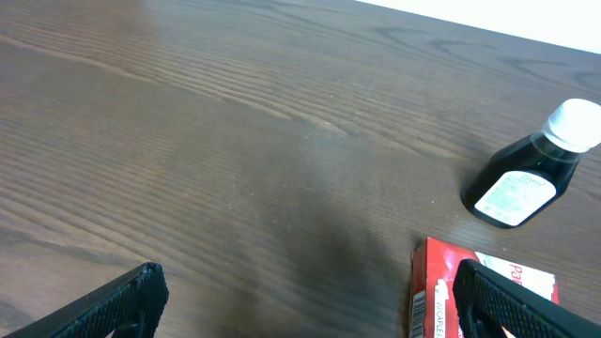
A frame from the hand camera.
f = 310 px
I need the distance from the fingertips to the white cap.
202 mm
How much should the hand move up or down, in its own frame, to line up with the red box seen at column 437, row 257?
down by 72 mm
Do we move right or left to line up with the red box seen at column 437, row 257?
right
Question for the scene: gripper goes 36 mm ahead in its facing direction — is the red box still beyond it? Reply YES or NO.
YES
